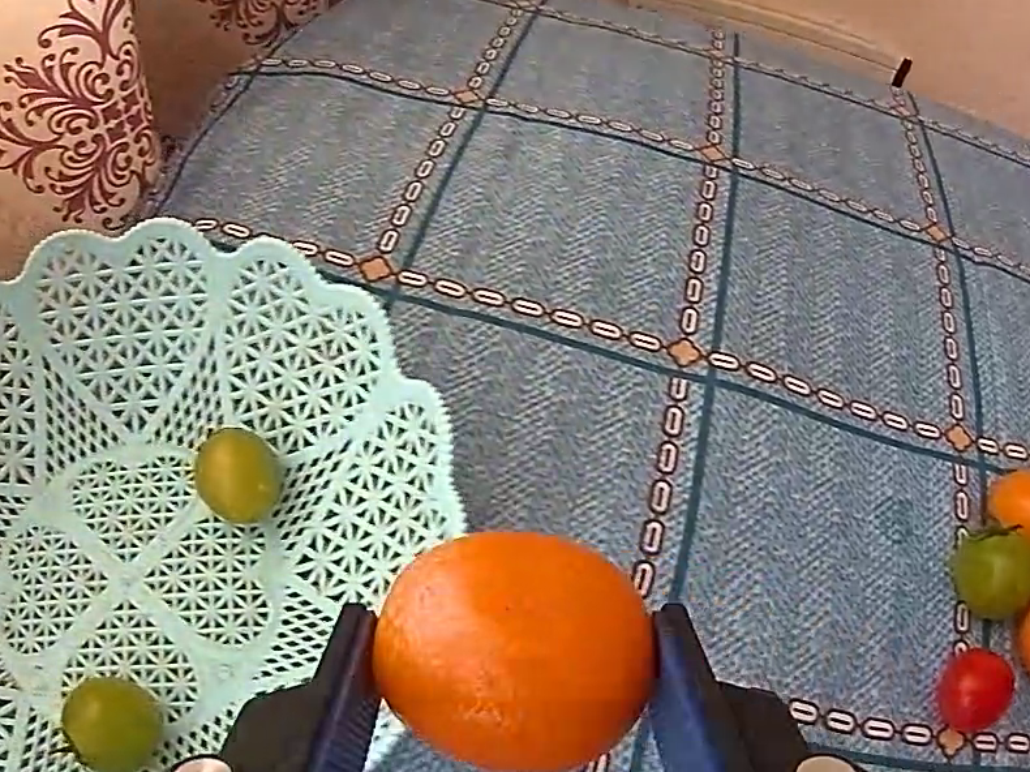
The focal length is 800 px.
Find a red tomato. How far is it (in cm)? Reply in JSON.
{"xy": [975, 687], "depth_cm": 22.6}
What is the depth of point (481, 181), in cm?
34.9
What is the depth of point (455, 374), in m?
0.29
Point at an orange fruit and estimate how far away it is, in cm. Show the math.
Position in the image: (513, 646)
Edges: (372, 653), (653, 653)
Size in pixels = 653 - 372 = 281 px
Actual size ≈ 4.0 cm
Depth = focal length · actual size / size in pixels = 800 · 4.0 / 281 = 11.4 cm
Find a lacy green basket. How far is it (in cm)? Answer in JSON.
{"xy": [5, 535], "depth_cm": 24.1}
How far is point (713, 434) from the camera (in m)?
0.29
